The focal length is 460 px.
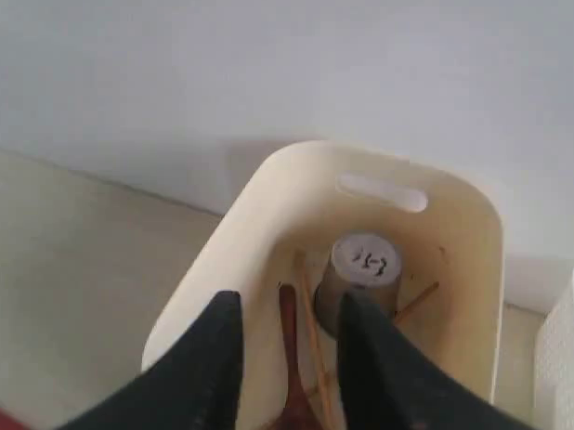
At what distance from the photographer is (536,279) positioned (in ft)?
1.291

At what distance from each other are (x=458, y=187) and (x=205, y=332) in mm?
288

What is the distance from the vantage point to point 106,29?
36.3cm

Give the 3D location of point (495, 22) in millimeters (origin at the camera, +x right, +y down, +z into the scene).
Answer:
(119, -110, 260)

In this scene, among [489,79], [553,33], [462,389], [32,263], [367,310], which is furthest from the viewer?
[32,263]

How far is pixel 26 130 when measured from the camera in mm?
507

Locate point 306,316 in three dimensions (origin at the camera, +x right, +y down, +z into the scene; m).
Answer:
(0.018, 0.090, 0.413)

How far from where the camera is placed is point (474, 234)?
34.1cm

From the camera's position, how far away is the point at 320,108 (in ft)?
1.137

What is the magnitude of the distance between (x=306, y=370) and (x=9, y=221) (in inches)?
13.48

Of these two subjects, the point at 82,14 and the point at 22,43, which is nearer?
the point at 82,14

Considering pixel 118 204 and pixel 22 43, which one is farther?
pixel 118 204

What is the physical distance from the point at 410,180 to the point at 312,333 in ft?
0.508

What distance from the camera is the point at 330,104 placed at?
0.341 metres

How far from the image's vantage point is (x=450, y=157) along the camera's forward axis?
0.336 meters

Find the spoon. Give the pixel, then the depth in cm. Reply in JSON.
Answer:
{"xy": [289, 349], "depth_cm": 38.9}

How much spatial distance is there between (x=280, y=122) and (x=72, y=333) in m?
0.255

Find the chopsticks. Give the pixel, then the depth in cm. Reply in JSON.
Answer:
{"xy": [312, 340], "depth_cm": 39.6}

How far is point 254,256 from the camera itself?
0.374 m
